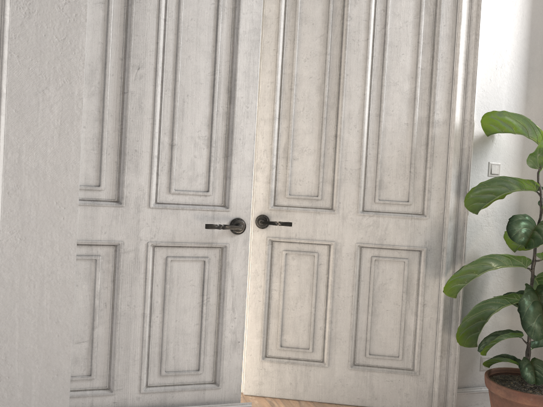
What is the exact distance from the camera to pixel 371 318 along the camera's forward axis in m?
2.97

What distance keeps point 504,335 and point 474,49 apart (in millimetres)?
1483

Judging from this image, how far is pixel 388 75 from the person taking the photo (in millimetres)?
2934

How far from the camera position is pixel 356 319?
2982mm

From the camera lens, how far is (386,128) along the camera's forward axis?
294 cm

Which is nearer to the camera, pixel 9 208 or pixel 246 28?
pixel 9 208

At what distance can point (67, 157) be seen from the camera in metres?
2.31

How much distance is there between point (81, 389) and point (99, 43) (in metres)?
1.55

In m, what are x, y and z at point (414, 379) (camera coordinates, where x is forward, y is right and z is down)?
(2.94, 0.78, 0.96)

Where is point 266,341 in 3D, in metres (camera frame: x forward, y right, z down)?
(3.04, -0.03, 0.78)

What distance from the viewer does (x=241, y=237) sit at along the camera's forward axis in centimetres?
258

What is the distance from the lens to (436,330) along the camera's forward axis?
2.92 m

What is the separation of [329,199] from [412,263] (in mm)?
568

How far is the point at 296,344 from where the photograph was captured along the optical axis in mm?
3020

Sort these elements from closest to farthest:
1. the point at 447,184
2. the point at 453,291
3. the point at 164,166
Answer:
the point at 164,166 → the point at 453,291 → the point at 447,184

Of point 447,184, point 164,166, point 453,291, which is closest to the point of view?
point 164,166

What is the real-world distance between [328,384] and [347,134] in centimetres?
139

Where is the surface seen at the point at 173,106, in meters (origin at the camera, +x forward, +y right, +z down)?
(2.48, -0.45, -0.45)

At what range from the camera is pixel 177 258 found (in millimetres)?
2504

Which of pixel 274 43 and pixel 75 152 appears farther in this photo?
pixel 274 43

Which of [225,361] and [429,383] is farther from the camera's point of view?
[429,383]

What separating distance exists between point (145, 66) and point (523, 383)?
2.37 metres

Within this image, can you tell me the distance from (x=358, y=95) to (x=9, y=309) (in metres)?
2.01
